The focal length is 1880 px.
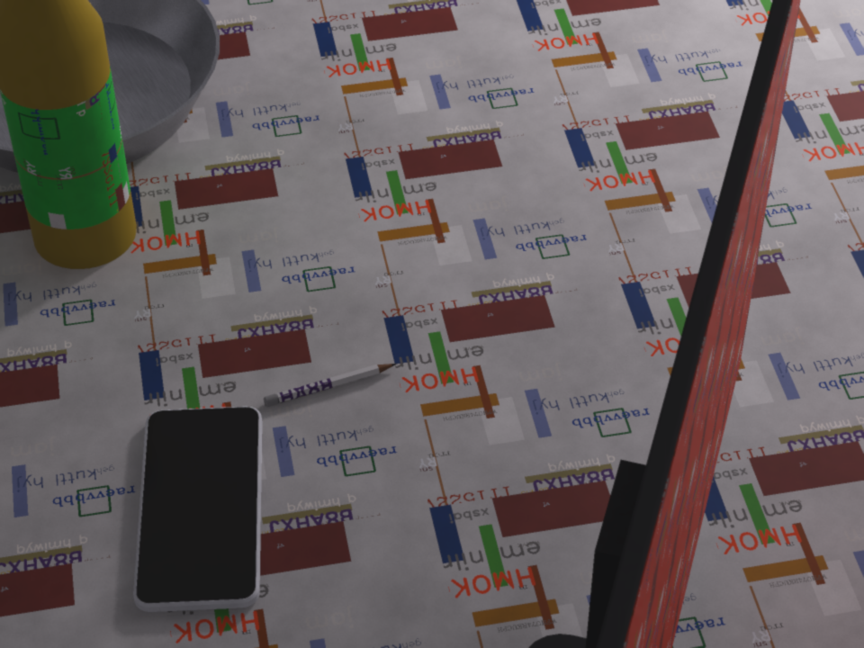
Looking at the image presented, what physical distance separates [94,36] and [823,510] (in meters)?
0.569

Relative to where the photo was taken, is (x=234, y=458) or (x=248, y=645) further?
(x=234, y=458)

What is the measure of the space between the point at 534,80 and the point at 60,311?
431 mm

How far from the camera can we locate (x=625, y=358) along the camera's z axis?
4.265ft

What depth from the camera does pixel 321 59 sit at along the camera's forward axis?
5.020ft

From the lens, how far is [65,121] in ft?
4.151

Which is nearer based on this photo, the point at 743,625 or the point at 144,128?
the point at 743,625

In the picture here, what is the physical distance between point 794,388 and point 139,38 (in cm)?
62.1

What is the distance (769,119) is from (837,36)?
70.3cm

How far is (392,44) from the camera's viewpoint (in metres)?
1.543

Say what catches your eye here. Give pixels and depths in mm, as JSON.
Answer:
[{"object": "pencil", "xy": [325, 384], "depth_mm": 1277}]

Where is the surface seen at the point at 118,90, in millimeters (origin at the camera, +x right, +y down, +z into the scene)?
(-250, -186, 1499)

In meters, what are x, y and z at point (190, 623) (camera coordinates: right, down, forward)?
(-0.148, 0.183, 1.151)

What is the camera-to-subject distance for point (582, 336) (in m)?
1.315

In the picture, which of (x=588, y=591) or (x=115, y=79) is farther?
(x=115, y=79)

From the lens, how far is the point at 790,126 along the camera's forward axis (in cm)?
146.9

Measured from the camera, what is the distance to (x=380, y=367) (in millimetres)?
1287

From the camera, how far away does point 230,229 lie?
1.393m
